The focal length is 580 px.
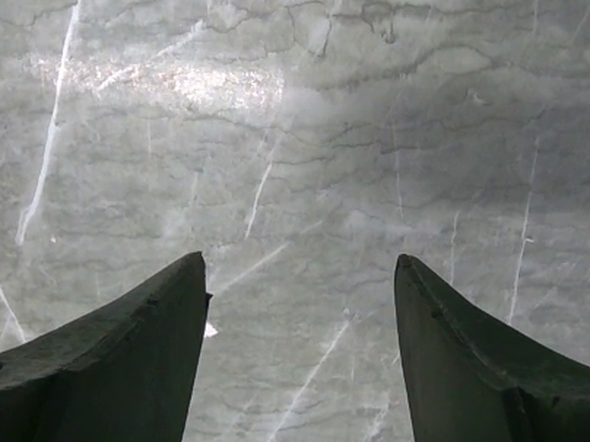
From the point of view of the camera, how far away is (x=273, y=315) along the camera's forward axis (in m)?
0.23

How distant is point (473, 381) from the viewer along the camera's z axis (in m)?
0.07

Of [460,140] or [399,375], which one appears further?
[399,375]

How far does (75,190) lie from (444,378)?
16.6 cm

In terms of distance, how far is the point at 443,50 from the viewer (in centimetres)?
16.6

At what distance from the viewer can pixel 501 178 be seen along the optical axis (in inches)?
7.15

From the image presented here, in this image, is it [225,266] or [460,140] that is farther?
[225,266]

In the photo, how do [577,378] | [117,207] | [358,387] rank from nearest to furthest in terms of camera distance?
[577,378]
[117,207]
[358,387]

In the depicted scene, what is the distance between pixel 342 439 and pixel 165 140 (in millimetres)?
150

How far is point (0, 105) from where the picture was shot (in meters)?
0.20

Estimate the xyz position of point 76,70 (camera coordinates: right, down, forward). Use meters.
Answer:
(-0.072, -0.050, 0.190)

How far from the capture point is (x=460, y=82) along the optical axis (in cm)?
16.9

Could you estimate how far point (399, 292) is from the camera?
13.7cm

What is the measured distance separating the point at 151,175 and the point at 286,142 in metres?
0.05

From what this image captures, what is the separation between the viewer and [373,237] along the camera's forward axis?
0.659 feet

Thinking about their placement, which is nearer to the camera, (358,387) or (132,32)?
(132,32)

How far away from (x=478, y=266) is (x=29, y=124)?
16.5cm

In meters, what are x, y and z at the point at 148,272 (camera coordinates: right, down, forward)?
(-0.057, 0.020, 0.226)

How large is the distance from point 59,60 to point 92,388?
14.3cm

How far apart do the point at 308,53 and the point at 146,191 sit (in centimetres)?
7.9

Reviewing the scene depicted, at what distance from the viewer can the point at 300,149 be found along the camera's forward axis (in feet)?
0.62

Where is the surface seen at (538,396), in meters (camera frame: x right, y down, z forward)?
(0.024, 0.017, 0.056)

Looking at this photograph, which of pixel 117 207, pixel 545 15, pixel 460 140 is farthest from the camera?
pixel 117 207
